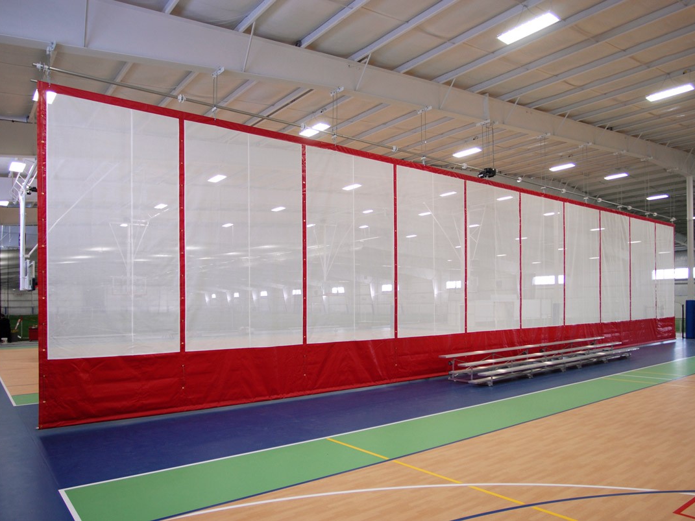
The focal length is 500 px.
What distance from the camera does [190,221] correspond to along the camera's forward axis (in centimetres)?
782

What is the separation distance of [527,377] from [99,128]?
31.2 feet

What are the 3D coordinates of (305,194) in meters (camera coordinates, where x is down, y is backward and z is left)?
(-1.21, -9.14, 0.76)

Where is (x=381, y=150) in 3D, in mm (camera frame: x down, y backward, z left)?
(-3448, -15761, -1062)

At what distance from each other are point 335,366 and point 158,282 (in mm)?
3585

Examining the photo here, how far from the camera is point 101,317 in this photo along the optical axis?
698 centimetres

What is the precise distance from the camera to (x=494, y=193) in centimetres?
1271

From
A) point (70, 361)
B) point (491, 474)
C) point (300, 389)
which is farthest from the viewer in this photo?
point (300, 389)

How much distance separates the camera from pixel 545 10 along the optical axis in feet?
26.3

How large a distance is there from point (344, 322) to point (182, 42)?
5467mm

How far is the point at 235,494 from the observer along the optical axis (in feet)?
14.1

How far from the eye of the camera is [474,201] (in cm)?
1214

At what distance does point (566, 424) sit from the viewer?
6.65 meters

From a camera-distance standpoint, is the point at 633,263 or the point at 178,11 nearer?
the point at 178,11

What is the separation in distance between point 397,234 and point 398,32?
388 centimetres

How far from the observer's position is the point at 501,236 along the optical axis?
42.0 ft

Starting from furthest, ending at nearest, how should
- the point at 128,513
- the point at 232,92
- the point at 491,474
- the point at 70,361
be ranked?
the point at 232,92 → the point at 70,361 → the point at 491,474 → the point at 128,513

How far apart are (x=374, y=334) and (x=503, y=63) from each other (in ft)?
19.7

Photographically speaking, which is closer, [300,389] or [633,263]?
[300,389]

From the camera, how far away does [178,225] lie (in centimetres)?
769

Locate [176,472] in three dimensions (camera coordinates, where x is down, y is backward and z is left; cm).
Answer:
(206, -489, 167)

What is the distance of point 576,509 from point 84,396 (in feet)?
19.8

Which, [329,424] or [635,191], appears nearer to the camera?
[329,424]
